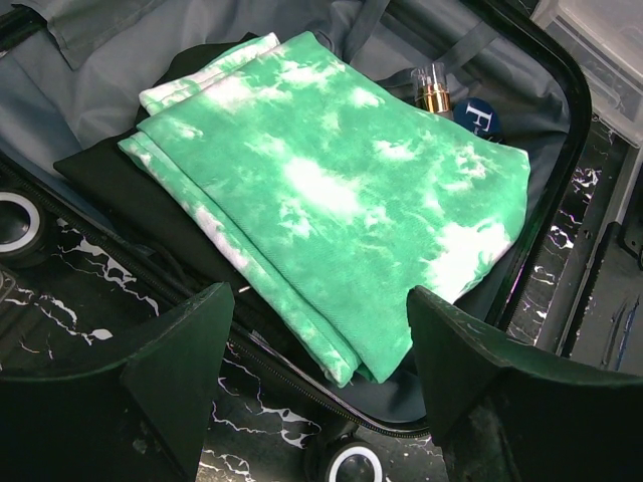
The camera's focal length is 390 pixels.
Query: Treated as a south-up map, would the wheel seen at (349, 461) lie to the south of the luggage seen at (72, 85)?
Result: No.
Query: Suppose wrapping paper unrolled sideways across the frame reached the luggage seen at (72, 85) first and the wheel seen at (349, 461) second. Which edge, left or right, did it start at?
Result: Left.
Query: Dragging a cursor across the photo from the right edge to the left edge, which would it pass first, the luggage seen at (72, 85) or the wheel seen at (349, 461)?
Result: The wheel.
